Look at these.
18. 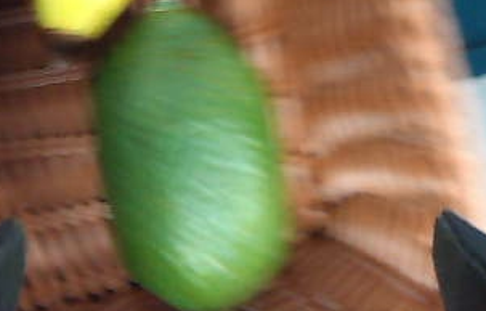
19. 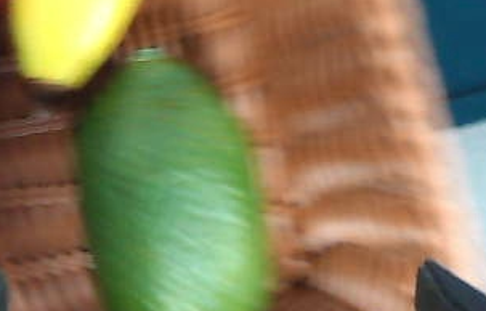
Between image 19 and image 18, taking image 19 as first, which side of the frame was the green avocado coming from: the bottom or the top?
The bottom

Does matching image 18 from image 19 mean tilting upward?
No

